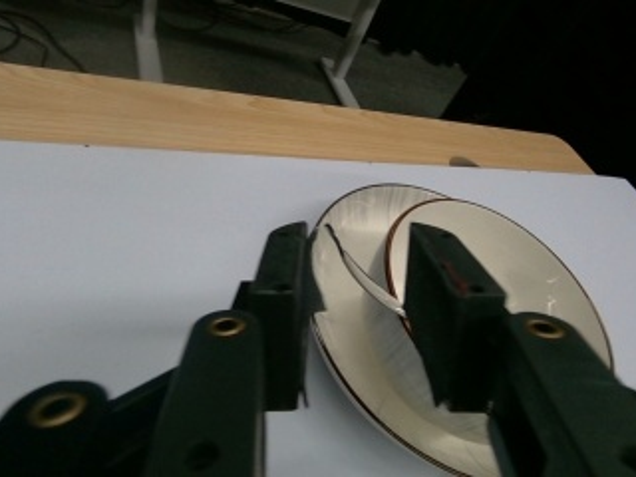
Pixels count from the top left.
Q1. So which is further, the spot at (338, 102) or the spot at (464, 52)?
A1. the spot at (464, 52)

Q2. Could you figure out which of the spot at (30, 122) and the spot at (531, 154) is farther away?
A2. the spot at (531, 154)

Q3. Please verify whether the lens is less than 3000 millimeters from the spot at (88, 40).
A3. yes

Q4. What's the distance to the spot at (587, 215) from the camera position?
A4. 433 millimeters

